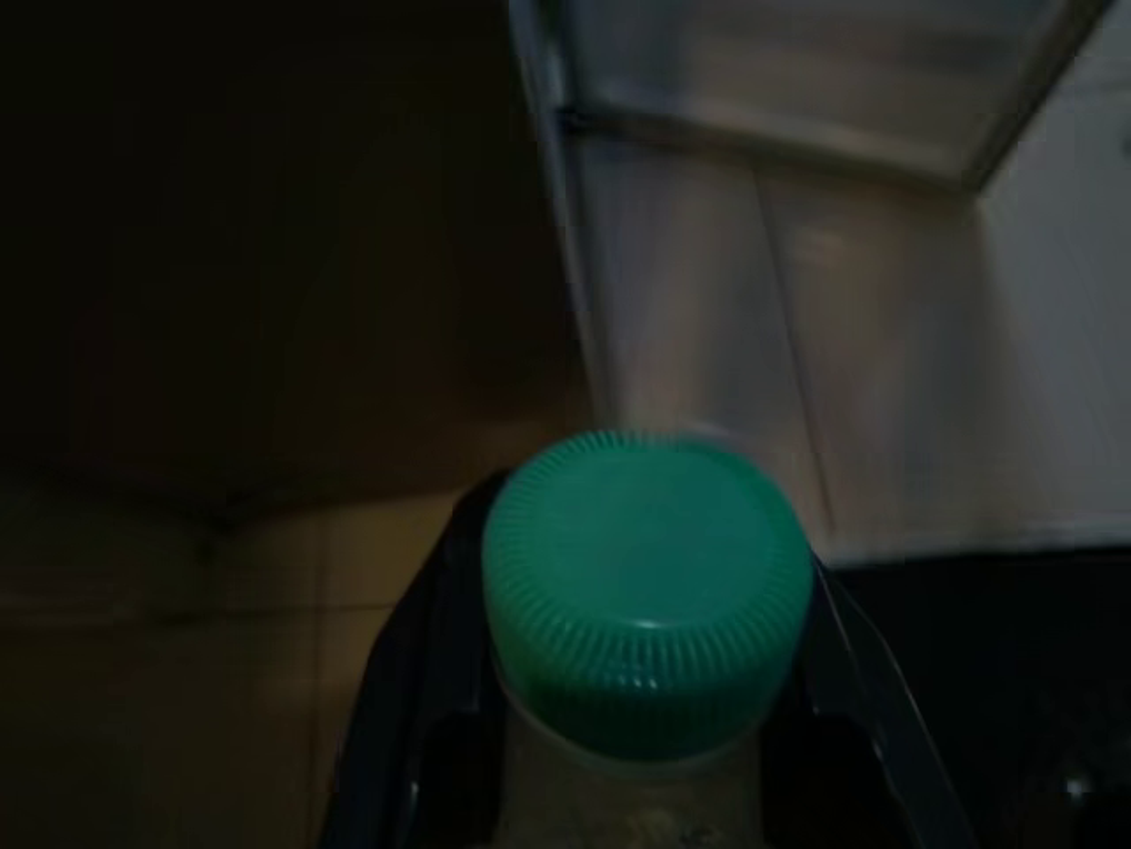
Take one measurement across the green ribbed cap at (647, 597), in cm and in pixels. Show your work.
Physical size ≈ 3.0 cm
Endpoints: (484, 585), (805, 610)
Size in pixels = sqrt((805 - 484)^2 + (610 - 585)^2) = 322 px
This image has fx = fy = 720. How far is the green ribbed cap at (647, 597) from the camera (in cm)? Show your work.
Depth = focal length * physical size / size in pixels = 720 * 3.0 / 322 = 6.7 cm
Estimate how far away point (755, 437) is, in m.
0.862
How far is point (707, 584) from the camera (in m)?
0.064
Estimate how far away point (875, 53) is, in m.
0.790
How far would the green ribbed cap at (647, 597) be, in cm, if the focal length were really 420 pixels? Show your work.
Depth = focal length * physical size / size in pixels = 420 * 3.0 / 322 = 3.9 cm
